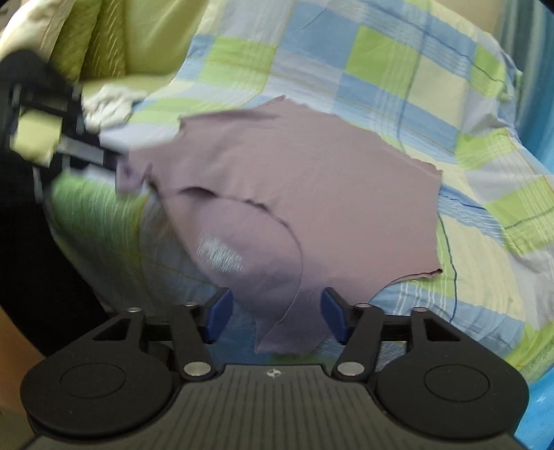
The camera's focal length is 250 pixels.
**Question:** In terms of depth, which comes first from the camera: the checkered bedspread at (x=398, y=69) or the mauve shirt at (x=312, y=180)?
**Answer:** The mauve shirt.

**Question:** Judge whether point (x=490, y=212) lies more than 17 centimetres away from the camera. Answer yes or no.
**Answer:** Yes.

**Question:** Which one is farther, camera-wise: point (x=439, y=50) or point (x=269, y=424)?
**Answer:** Point (x=439, y=50).

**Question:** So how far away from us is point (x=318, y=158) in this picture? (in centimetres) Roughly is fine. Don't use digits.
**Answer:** Thirty-six centimetres.

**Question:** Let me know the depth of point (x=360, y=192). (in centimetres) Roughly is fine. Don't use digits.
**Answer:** Thirty-two centimetres.

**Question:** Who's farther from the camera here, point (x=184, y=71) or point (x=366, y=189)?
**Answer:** Point (x=184, y=71).

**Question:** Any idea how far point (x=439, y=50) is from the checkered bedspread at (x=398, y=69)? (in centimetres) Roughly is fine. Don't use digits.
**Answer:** Fifteen centimetres.

